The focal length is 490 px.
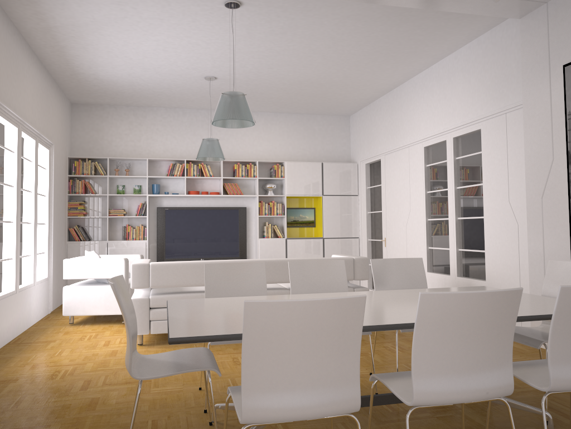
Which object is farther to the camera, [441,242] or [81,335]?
[441,242]

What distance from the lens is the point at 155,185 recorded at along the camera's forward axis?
8.93m

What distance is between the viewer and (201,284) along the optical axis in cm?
522

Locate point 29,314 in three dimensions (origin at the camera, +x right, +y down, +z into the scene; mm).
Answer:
(-3185, 1366, 6145)

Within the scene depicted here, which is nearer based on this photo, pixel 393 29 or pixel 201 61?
pixel 393 29

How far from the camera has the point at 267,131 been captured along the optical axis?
32.2 feet

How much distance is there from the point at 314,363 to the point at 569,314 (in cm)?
115

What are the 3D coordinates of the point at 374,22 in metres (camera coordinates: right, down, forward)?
(1.01, -2.05, 5.59)

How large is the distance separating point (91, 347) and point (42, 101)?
3616mm

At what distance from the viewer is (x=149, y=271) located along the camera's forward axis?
511 centimetres

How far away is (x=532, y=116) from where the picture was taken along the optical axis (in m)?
4.94

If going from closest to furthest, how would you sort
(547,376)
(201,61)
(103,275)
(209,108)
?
(547,376) < (103,275) < (201,61) < (209,108)

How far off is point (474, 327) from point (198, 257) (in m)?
7.57

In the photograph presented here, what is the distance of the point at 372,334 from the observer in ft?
18.1

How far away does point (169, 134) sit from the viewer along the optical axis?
9.34 metres

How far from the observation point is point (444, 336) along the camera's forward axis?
2004 millimetres

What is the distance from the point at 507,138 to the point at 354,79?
2864mm

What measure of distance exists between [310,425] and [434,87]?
5409 mm

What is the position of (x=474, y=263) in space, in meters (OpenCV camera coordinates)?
(2.37, 0.74, 6.21)

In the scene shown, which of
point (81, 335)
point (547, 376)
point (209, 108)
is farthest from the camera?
point (209, 108)

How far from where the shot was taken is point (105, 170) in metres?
8.95

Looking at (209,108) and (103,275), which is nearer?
(103,275)

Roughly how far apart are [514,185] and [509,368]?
149 inches
